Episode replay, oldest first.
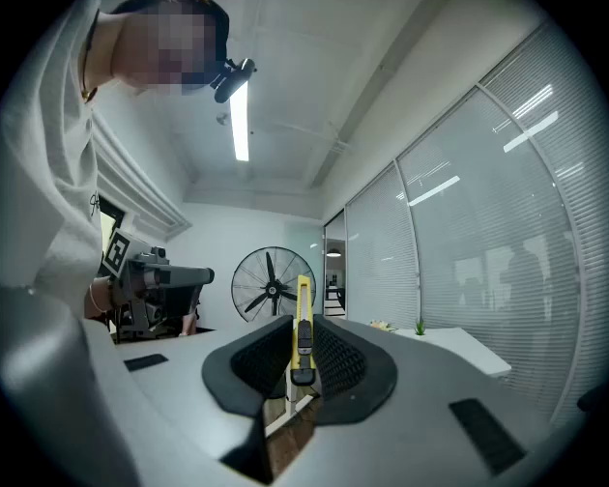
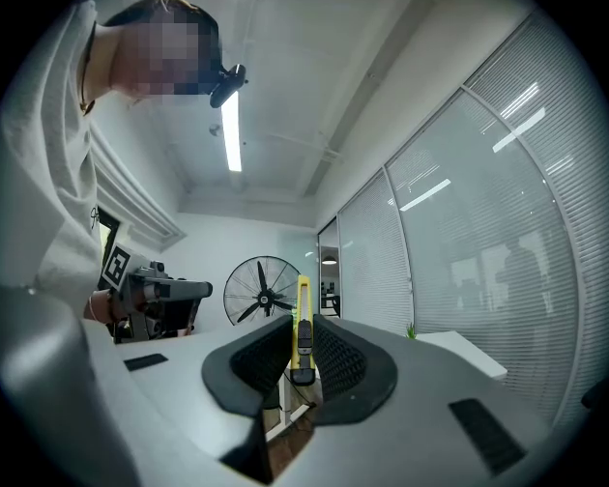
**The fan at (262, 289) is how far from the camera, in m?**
Its depth is about 1.28 metres.

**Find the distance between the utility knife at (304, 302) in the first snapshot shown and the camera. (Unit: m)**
Estimated at 0.12 metres.

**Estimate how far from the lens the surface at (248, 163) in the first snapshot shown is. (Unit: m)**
Approximately 2.74 metres.

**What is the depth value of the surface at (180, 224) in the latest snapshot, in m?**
Depth: 2.51 metres.

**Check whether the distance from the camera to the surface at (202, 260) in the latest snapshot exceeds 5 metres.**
No

